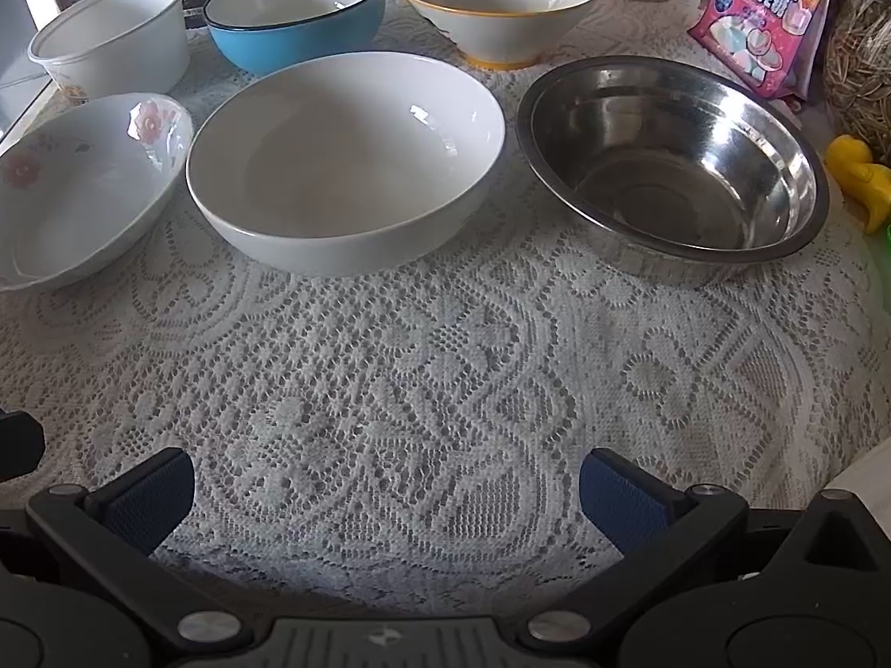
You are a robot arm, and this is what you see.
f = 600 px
> Which direction, left or right, would a camera pan that heads toward the steel bowl @ (x=671, y=156)?
right
> For the longest reach from an image edge to the pink candy bag @ (x=767, y=8), should the arm enter from the right or left edge?
left
